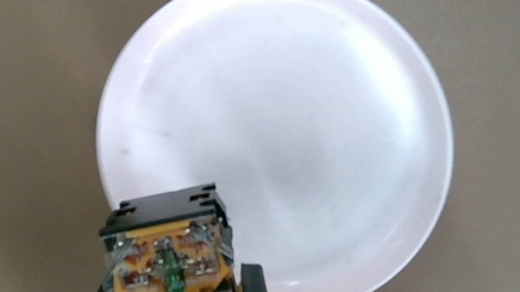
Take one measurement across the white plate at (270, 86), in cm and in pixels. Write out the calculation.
Physical size ~ 18.1 cm
Edges: (134, 36), (433, 224)
Apparent size = sqrt((433 - 134)**2 + (224 - 36)**2) = 353 px
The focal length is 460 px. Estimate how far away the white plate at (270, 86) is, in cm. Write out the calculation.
Distance = focal length * physical size / apparent size = 460 * 18.1 / 353 = 23.6 cm
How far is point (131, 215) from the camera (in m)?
0.142
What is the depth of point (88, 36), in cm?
26.8
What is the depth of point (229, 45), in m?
0.244
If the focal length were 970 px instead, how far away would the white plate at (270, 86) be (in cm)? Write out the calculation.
Distance = focal length * physical size / apparent size = 970 * 18.1 / 353 = 49.7 cm
